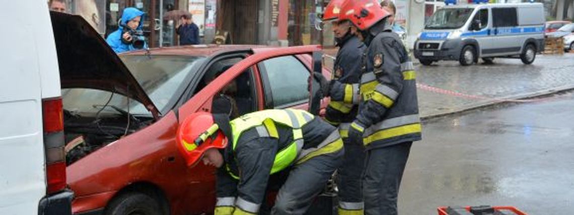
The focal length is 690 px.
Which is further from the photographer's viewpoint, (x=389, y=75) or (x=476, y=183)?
(x=476, y=183)

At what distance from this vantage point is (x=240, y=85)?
4.91m

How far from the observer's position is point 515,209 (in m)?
4.12

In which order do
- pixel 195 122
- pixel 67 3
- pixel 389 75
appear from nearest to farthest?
pixel 195 122 → pixel 389 75 → pixel 67 3

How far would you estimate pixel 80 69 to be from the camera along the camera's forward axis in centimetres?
442

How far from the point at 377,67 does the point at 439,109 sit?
775cm

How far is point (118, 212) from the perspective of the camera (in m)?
3.92

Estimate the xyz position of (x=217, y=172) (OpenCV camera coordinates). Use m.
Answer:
(-0.37, 0.35, 3.69)

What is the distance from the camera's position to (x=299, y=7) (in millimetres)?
22797

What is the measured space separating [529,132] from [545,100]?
412 cm

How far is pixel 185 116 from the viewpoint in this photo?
14.4ft

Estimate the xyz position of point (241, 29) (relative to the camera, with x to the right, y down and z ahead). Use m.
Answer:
(-1.40, -2.40, 21.28)

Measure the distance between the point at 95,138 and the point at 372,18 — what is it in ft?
6.28

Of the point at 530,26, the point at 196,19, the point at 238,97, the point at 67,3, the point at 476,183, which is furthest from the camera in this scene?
the point at 530,26

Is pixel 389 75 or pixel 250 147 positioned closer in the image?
pixel 250 147

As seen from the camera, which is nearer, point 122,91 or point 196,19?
point 122,91

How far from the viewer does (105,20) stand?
52.6 feet

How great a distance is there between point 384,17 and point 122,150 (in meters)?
1.80

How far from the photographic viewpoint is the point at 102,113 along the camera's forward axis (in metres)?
4.70

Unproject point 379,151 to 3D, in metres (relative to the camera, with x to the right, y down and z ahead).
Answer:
(0.58, 0.27, 4.30)

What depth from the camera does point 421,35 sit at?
20.8 meters

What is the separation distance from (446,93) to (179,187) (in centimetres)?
1012

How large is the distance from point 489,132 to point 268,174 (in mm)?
6909
